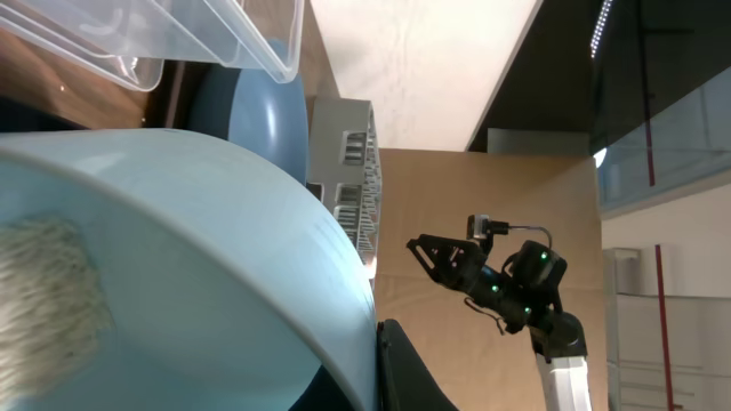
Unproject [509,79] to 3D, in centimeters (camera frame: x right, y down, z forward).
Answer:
(32.5, -29.1, 84.9)

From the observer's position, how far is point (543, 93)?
93.6cm

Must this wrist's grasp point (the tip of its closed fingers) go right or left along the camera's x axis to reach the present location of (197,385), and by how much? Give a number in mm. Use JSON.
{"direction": "left", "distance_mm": 60}

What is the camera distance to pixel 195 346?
0.422ft

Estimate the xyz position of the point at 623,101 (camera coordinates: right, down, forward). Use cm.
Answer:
(71.5, -29.6, 103.3)

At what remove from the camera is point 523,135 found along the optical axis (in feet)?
3.872

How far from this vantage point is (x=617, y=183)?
2.344m

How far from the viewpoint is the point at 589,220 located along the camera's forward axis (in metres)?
1.136

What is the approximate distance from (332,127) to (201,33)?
1.606ft

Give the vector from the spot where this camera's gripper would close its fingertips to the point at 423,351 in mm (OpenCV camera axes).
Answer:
(162, 394, 998)

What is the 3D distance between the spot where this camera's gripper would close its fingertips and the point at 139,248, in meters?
0.075

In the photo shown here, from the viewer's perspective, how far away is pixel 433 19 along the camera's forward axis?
0.619 m

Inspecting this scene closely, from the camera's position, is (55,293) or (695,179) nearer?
(55,293)

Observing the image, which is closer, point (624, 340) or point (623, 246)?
point (624, 340)

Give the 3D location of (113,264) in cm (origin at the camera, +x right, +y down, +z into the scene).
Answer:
(-7.8, 1.8, 11.3)

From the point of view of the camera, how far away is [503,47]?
683mm

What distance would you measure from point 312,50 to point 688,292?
311.3 centimetres

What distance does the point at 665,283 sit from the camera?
261.4cm

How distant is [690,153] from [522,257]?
2.008 meters

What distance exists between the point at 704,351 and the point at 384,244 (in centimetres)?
272.9

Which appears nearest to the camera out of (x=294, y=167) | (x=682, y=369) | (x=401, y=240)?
(x=294, y=167)

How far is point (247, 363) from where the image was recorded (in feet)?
0.431

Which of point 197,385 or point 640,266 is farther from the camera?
point 640,266

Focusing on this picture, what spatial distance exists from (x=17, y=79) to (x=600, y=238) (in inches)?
51.22

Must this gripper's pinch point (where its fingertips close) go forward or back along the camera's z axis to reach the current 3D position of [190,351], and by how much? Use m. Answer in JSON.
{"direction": "forward", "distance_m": 0.033}

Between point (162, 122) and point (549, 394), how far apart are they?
24.59 inches

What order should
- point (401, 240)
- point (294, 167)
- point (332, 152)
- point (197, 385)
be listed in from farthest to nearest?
point (401, 240) → point (332, 152) → point (294, 167) → point (197, 385)
